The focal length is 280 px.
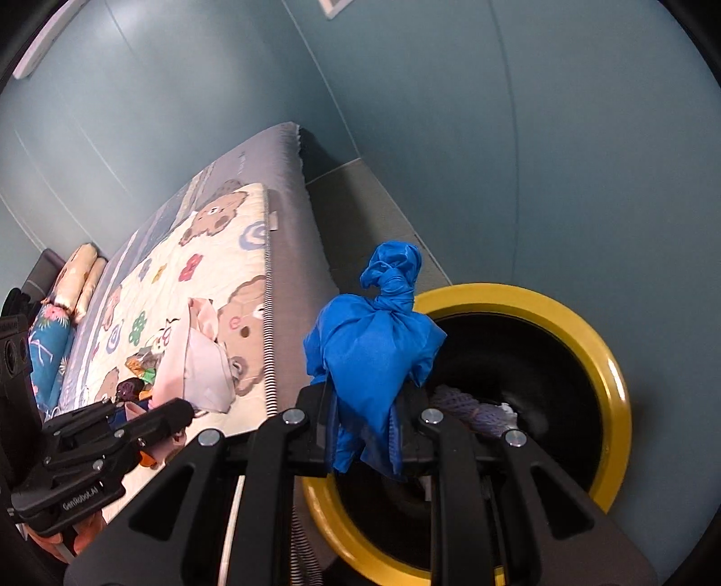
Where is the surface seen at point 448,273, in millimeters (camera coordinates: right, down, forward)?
(279, -59, 871)

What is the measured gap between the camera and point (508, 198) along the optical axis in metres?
0.313

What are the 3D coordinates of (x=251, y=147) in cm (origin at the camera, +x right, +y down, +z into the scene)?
(-55.2, -71.4, 115.5)

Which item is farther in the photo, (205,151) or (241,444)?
(205,151)

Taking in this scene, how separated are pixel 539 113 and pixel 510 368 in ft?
0.895

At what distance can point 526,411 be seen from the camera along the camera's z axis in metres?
0.298

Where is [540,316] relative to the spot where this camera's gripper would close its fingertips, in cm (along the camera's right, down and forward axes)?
(15.4, -1.5, 7.6)

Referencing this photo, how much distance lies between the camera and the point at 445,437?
2.74 inches

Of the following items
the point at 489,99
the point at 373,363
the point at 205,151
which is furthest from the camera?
the point at 205,151

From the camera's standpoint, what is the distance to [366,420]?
9.2cm

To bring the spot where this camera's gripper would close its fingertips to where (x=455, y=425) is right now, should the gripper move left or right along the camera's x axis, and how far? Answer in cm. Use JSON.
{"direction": "right", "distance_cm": 2.8}

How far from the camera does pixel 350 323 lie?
104mm

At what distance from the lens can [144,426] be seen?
0.099 meters

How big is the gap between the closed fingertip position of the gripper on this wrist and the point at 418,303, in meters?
0.133

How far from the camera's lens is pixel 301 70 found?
1.153 meters

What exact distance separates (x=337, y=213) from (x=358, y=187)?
0.733ft

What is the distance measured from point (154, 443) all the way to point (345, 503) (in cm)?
16.1

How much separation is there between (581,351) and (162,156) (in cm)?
200.0

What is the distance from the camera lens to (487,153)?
303 millimetres

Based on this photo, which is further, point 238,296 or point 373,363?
point 238,296

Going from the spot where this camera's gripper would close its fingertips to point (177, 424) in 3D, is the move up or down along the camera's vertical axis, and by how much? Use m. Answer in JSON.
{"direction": "down", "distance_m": 0.038}

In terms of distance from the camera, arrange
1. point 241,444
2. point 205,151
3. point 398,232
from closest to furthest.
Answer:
point 241,444 → point 398,232 → point 205,151

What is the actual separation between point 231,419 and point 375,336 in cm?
27.6

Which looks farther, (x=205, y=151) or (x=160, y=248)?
(x=205, y=151)

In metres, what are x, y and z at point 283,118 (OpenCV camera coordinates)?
(-0.466, -1.022, 1.350)

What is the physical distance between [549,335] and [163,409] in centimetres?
29.2

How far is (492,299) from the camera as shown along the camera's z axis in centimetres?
23.0
